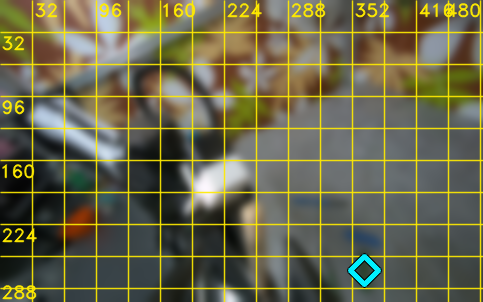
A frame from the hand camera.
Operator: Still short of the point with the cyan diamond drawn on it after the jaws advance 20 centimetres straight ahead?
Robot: No.
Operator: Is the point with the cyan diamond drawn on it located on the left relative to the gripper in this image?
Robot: No.
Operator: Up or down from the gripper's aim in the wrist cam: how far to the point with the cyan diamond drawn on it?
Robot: 21.8 centimetres down in the tool frame.
